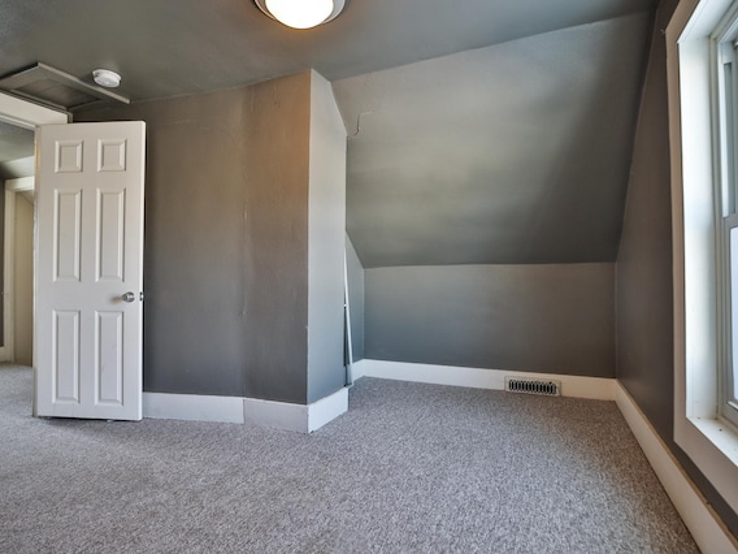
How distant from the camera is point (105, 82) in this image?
2.71m

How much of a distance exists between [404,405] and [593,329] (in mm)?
1660

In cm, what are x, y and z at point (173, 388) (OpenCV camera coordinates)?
(-138, 78, 299)

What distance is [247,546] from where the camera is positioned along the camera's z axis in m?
1.52

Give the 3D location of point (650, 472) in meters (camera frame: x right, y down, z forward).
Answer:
(1.36, 0.95, 2.14)

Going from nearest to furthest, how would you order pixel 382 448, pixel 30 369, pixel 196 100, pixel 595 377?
pixel 382 448 < pixel 196 100 < pixel 595 377 < pixel 30 369

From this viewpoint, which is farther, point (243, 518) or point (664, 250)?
point (664, 250)

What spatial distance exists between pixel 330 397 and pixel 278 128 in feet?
5.99

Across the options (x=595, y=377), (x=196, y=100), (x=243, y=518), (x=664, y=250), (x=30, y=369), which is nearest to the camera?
(x=243, y=518)

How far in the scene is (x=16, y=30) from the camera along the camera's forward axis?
2177 millimetres

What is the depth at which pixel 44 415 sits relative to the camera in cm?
290

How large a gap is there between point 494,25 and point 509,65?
0.33 metres

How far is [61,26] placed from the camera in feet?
7.06

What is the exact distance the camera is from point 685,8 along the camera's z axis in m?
1.65

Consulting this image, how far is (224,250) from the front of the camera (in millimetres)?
2923

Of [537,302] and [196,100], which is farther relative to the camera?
[537,302]

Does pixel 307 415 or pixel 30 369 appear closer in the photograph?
pixel 307 415

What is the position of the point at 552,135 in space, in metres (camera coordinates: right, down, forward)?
(1.18, -0.91, 2.82)

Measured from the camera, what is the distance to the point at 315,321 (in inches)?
109

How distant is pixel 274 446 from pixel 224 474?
396 millimetres

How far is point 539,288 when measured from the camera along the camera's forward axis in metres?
3.71

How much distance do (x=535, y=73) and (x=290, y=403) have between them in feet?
8.18

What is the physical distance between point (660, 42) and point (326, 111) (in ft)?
6.04
